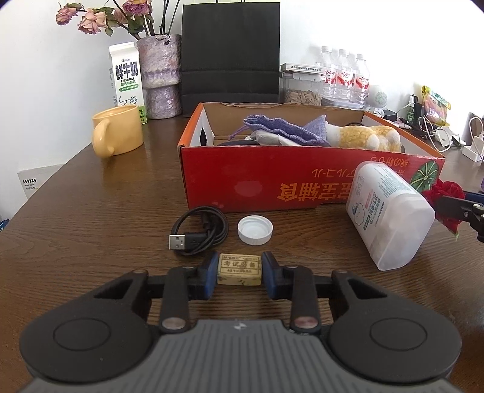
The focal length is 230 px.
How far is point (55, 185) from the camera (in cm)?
28.1
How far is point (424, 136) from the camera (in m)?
0.567
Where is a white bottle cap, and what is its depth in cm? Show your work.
Pixel: (255, 229)
Endpoints: (237, 230), (273, 230)
Span in pixels = 273 - 237 = 36 px
Real span ~ 3.0 cm
Distance = focal length * real span / span in pixels = 230 * 3.0 / 36 = 19.2 cm
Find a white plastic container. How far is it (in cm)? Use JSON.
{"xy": [390, 213], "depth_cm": 14.2}
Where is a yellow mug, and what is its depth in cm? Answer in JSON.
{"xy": [119, 129], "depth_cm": 34.2}
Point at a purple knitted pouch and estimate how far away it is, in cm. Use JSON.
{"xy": [272, 128], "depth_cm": 23.6}
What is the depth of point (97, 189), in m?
0.267
